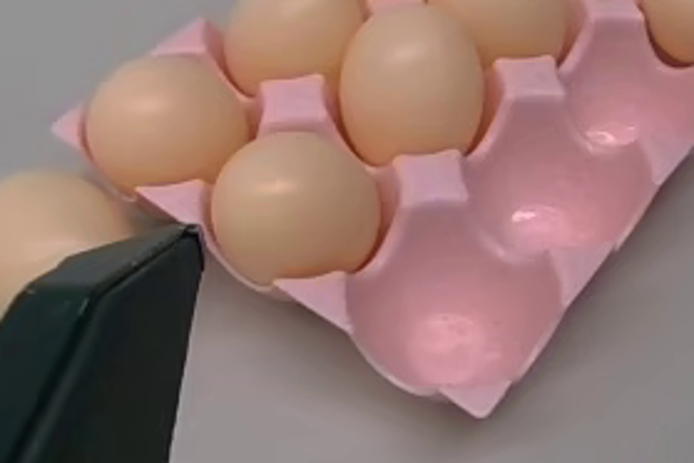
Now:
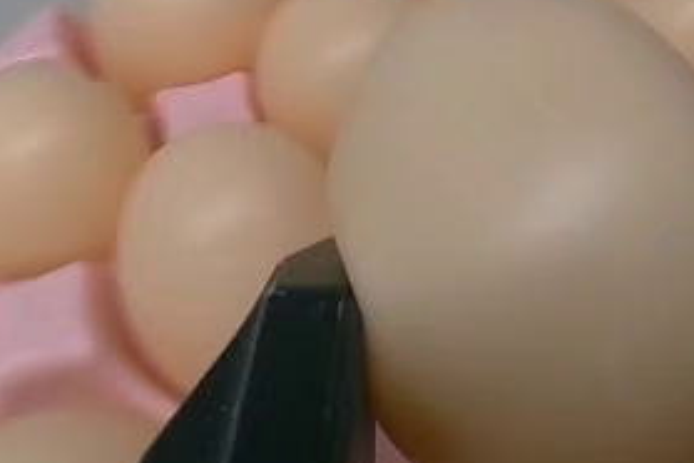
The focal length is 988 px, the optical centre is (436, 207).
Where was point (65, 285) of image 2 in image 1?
[312, 83]
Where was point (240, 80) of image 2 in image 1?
out of view
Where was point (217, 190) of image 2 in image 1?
[409, 36]
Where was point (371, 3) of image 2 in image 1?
out of view
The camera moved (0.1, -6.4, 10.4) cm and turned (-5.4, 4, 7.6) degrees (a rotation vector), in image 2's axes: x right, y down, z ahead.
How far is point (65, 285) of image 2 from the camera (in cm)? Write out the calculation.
Same point in image 1: (312, 83)
Lens distortion: small
With the camera's turn undone = (312, 83) rotated by (5.4, -4, -7.6) degrees = (217, 8)
Parallax in y = 8 - 285 = -277 px
Pixels from centre = 8 - 207 = -199 px
Depth = (focal length * move down - pixels from centre * move ahead) / parallax = (988 * (-6.4) - (-199) * 10.4) / (-277) = (-6323.2 - (-2069.6)) / (-277) = -4253.6 / (-277) = 15.4 cm
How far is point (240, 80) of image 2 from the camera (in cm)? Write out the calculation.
Same point in image 1: out of view, so can't triangulate
Estimated depth ~ 18.1 cm
